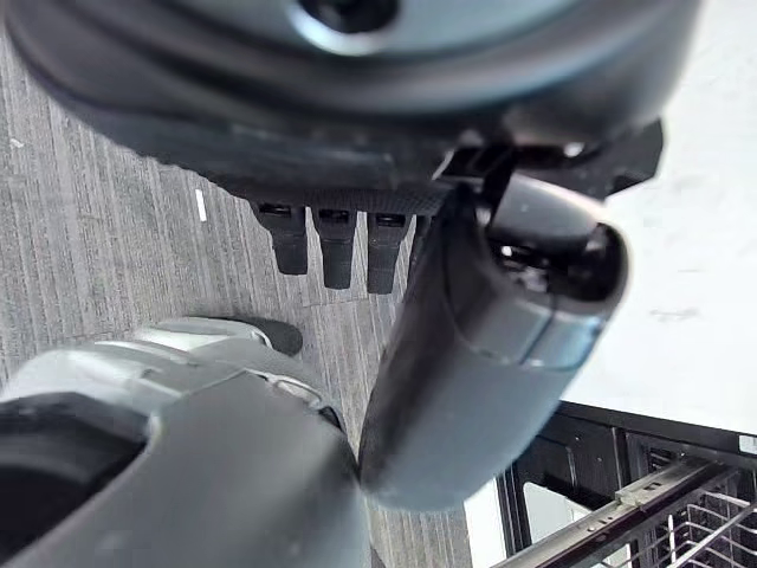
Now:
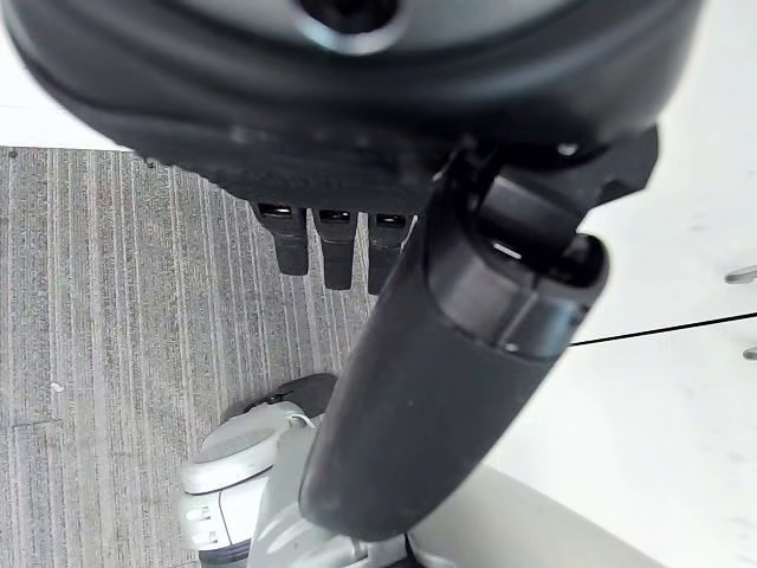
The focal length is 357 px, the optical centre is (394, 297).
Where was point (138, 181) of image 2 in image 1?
out of view
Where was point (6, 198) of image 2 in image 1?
out of view
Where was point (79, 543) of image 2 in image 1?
[56, 291]
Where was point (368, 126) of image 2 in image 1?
on the gripper
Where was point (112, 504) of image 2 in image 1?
[87, 259]
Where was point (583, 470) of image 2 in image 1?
hidden
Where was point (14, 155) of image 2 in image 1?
out of view
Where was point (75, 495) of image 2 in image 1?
[47, 247]
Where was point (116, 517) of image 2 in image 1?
[91, 271]
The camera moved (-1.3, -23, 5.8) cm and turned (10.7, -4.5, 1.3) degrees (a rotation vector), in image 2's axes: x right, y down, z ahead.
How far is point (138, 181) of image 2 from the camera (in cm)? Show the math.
Same point in image 1: out of view, so can't triangulate
Depth ≈ 59.0 cm
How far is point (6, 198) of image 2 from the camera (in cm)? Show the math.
Same point in image 1: out of view, so can't triangulate
Depth ≈ 52.3 cm
